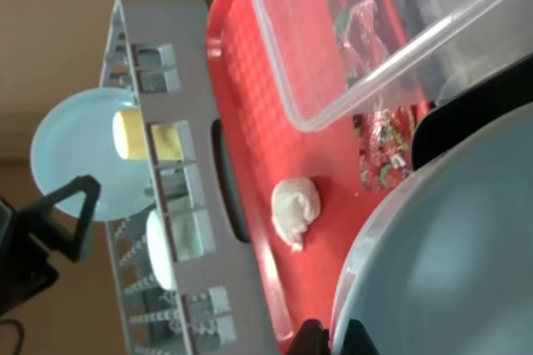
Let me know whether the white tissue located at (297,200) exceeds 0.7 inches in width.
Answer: yep
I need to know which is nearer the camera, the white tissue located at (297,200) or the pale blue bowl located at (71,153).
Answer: The white tissue is nearer the lens.
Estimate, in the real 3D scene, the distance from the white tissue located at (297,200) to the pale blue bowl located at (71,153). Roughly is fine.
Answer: About 40 centimeters apart.
